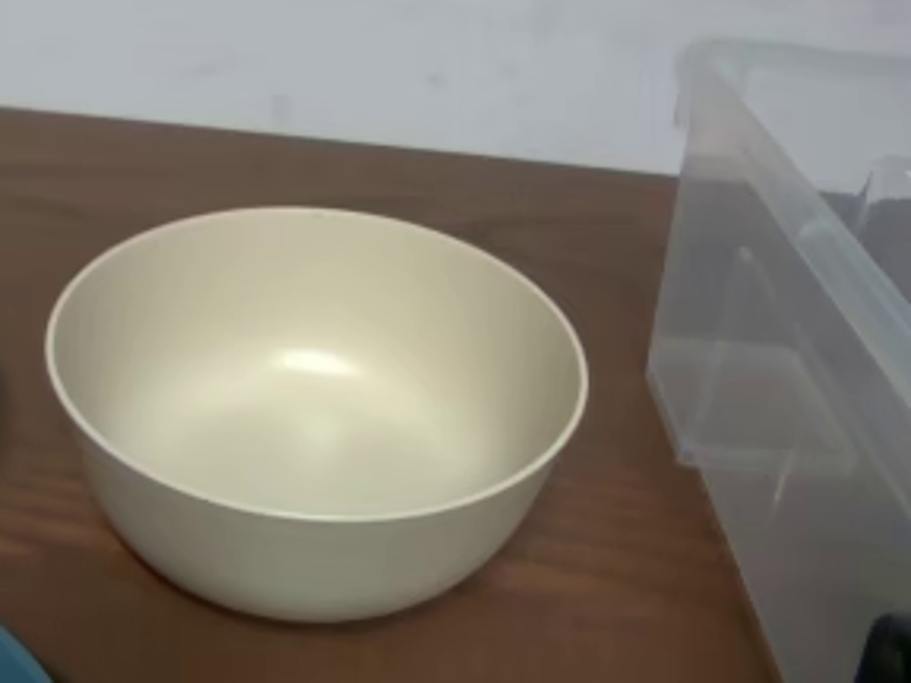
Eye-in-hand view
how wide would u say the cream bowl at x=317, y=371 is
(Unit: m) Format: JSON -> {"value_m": 0.155}
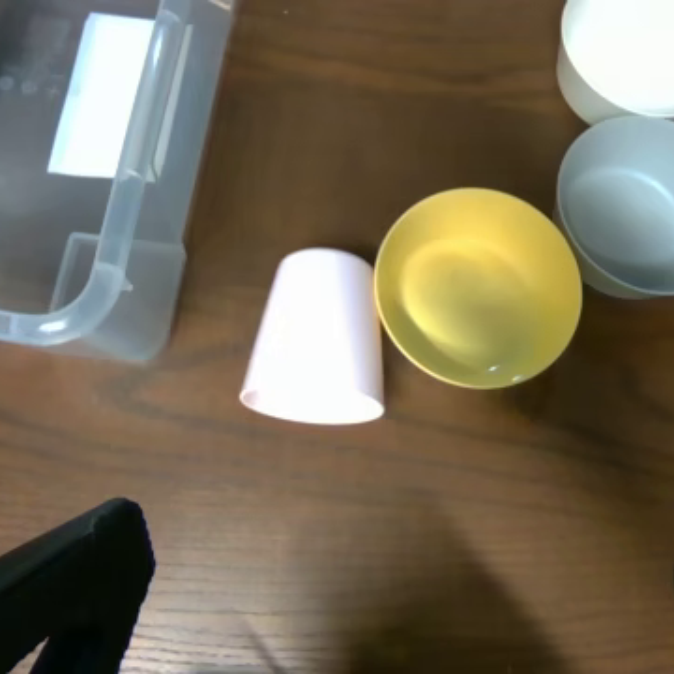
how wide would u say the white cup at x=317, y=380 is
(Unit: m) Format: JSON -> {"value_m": 0.063}
